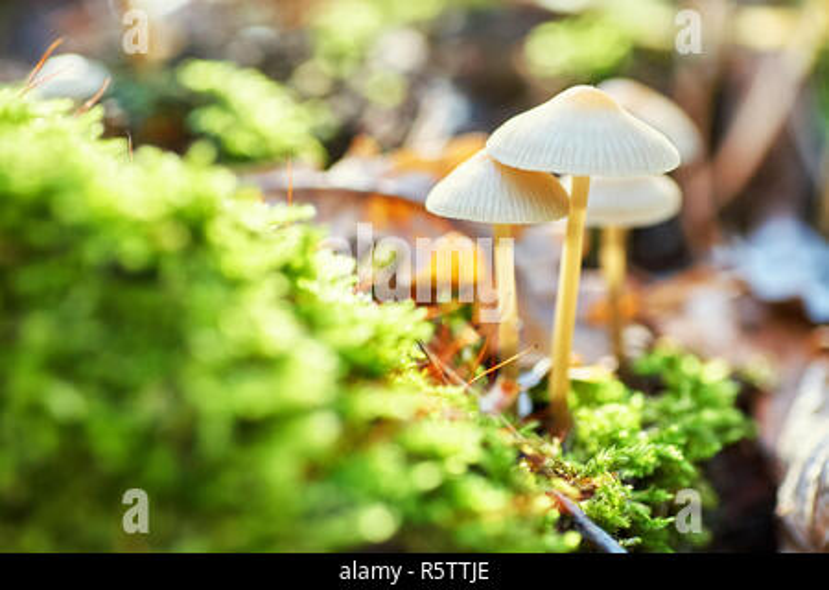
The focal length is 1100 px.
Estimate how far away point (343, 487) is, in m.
0.109
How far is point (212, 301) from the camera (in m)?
0.108
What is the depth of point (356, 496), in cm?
10.8
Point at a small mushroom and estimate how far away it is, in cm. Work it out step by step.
Position in the image: (579, 153)
Opposite edges: (557, 434), (586, 87)
Size in the image = √((586 - 557)² + (434 - 87)²) = 348 px
Physical size ≈ 4.5 cm
Distance from the camera = focal length × physical size / size in the image = 1100 × 4.5 / 348 = 14.2 cm
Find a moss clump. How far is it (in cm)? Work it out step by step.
Position in the image: (649, 445)
Opposite edges: (597, 522), (708, 362)
Size in the image = √((708 - 597)² + (522 - 362)²) = 195 px
Physical size ≈ 2.7 cm
Distance from the camera = focal length × physical size / size in the image = 1100 × 2.7 / 195 = 15.2 cm
